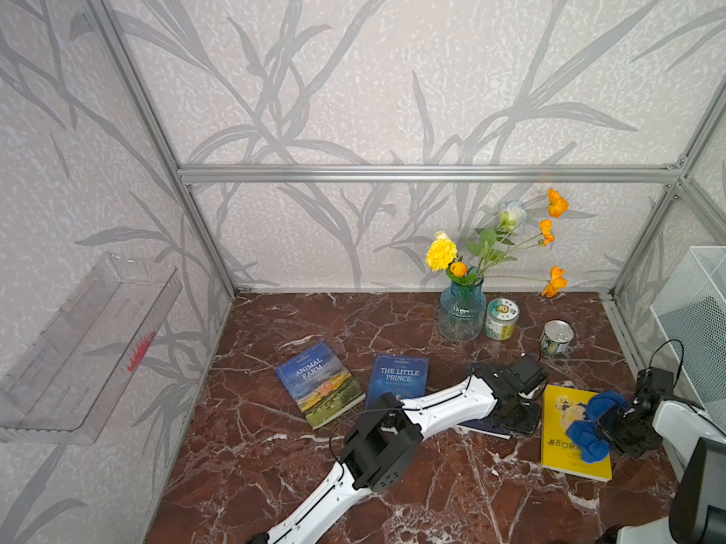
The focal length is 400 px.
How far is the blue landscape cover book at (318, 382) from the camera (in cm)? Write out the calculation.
Actual size ≈ 15.1 cm
Opposite edges: (291, 397), (344, 366)
Size in the image = √((344 − 291)² + (397 − 366)²) = 61 px
Distance = focal length × actual size / size in the image = 400 × 15.1 / 61 = 99.0 cm
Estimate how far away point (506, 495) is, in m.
0.85
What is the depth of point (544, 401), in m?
0.98
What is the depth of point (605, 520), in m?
0.82
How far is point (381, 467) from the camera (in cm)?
58.4
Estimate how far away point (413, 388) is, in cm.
99.8
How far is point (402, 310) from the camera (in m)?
1.19
